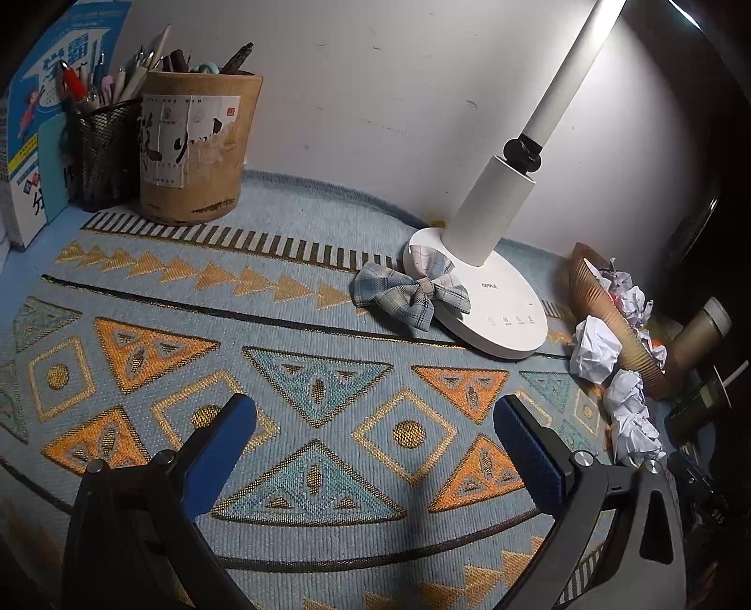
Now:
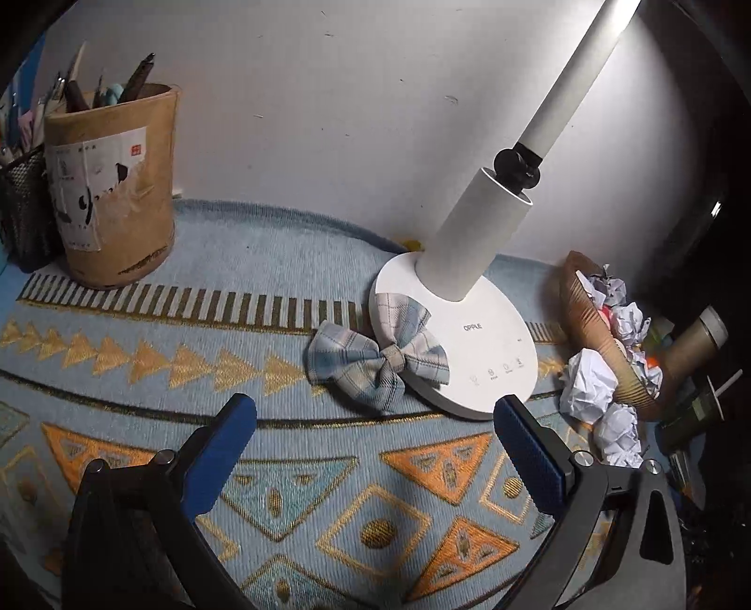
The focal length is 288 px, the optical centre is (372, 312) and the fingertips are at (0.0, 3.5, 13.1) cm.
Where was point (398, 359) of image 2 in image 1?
[429, 287]
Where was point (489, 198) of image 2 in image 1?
[499, 177]
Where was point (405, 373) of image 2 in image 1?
[434, 301]
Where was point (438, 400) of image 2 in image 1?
[460, 332]
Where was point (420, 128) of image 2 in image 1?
[445, 127]
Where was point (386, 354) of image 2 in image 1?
[419, 282]
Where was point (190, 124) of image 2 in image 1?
[260, 108]
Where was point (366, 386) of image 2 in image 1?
[403, 304]
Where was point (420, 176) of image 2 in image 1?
[443, 166]
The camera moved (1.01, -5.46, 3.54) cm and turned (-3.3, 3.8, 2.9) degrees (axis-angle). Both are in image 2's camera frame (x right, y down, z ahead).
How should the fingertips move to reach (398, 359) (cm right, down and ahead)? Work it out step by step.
In image 1: (429, 287)
Lens distortion: small
Without the rotation = (429, 287) rotated by (3.3, -3.8, -2.9) degrees = (408, 268)
Disparity in y = 268 - 359 = -91 px
Pixels from centre = 268 - 312 = -44 px
Depth = (focal length × move down - pixels from centre × move ahead) / disparity = (288 × (-5.46) - (-44) × 3.54) / (-91) = (-1572.48 - (-155.76)) / (-91) = -1416.72 / (-91) = 15.6 cm
Right of the camera = (x - centre x) × depth / focal length = (398 - 372) × 15.6 / 288 = 1.4 cm
Down from the camera = (y - centre y) × depth / focal length = (359 - 312) × 15.6 / 288 = 2.5 cm
Offset = (right, down, depth) - fingertips = (1.4, 2.5, 15.6) - (0.0, 3.5, 13.1) = (1.4, -1.0, 2.5) cm
Would the fingertips close on that exact spot? no
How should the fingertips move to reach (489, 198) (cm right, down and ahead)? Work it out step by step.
In image 1: (499, 177)
Lens distortion: too large to triangulate
Depth by eye ≈ 16.5 cm
Right of the camera ≈ 7.6 cm
Down from the camera ≈ -7.4 cm
Offset = (right, down, depth) - fingertips = (7.6, -7.4, 16.5) - (0.0, 3.5, 13.1) = (7.6, -10.9, 3.4) cm
Would the fingertips close on that exact spot? no
